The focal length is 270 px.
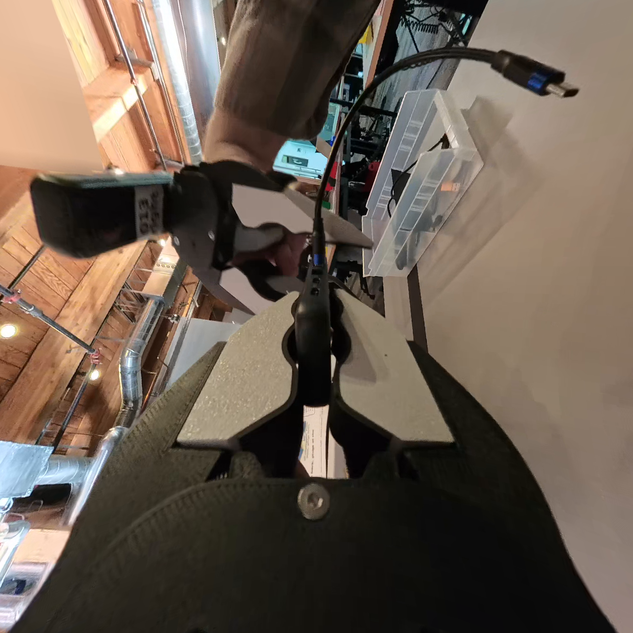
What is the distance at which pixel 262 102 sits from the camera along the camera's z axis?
23.1 cm

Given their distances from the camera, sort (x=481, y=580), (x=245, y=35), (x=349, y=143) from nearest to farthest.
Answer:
(x=481, y=580) < (x=245, y=35) < (x=349, y=143)

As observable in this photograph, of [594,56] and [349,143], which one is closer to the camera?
[594,56]

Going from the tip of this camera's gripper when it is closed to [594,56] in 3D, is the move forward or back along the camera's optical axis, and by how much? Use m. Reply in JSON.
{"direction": "forward", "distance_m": 0.112}

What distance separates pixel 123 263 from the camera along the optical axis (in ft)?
10.764

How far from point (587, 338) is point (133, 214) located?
0.367m

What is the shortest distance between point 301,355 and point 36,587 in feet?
11.512

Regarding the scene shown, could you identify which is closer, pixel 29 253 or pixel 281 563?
pixel 281 563

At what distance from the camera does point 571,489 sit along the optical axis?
0.731 ft

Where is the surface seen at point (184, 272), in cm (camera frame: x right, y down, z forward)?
(-193.5, -64.8, 388.1)

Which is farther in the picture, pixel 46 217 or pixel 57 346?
pixel 57 346

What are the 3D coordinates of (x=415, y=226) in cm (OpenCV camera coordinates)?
(18.3, -16.5, 49.1)

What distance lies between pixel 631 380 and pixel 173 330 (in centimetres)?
523.8

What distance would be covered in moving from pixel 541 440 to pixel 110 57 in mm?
4884

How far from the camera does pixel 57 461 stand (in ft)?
6.979

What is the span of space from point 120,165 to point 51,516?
3938mm

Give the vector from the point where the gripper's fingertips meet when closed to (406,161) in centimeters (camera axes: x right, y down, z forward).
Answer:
(19.8, -33.0, 44.2)

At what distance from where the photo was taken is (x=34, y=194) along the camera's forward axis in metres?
0.133

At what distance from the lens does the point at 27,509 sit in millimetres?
2391

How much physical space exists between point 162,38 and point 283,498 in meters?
4.329

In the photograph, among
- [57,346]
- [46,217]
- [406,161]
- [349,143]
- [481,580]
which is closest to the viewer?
[481,580]

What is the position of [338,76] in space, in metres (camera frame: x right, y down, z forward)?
(0.021, -0.226, 0.250)

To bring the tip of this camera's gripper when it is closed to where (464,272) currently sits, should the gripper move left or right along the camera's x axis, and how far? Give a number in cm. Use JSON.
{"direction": "right", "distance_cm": 22.6}

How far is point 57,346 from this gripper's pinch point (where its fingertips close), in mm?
3655

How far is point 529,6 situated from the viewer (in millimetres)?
349

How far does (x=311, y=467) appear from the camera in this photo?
354mm

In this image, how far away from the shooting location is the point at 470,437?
0.208 ft
